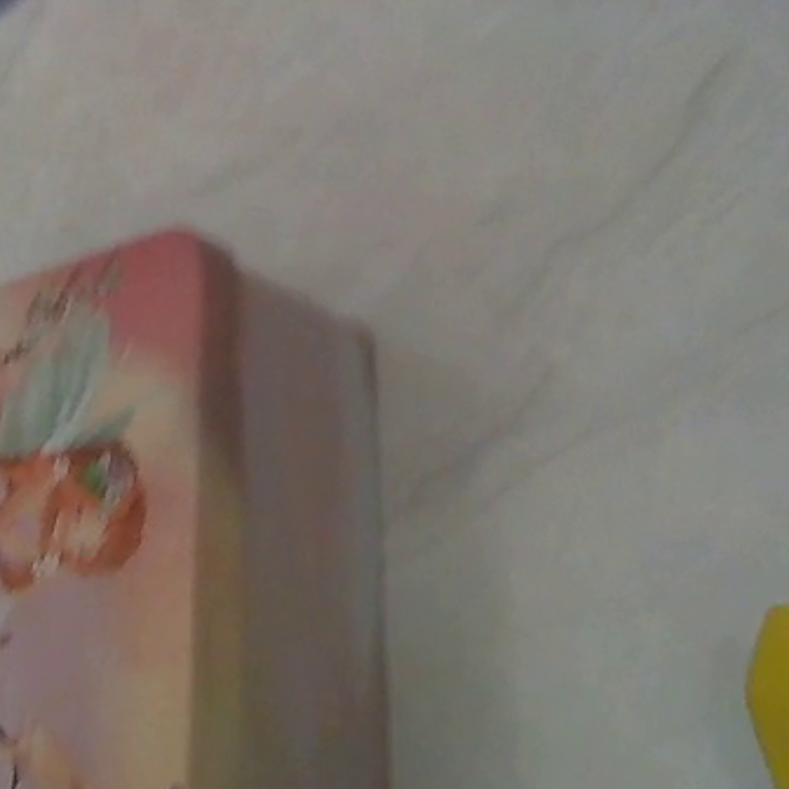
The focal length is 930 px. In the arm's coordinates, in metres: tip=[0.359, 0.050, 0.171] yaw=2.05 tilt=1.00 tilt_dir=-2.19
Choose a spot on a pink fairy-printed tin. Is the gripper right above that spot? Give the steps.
Pink fairy-printed tin: pixel (97, 513)
Spot straight below the gripper: (705, 669)
Gap right in the picture ≈ -0.115 m
Gap up in the picture ≈ 0.036 m
Picture right, in the arm's axes = (cos(yaw), sin(yaw)) = (cos(2.05), sin(2.05)) = (-0.461, 0.887)
Picture up, in the arm's axes = (-sin(yaw), cos(yaw)) = (-0.887, -0.461)
Move = gap right · picture right + gap up · picture up = -0.115 · (-0.461, 0.887) + 0.036 · (-0.887, -0.461) = (0.021, -0.119) m
New position = tip + move = (0.359, 0.050) + (0.021, -0.119) = (0.380, -0.069) m
Distance to move = √(0.021² + (-0.119)²) = 0.121 m
Lined up (within 0.02 m)? 0.121 ≥ 0.02, so no
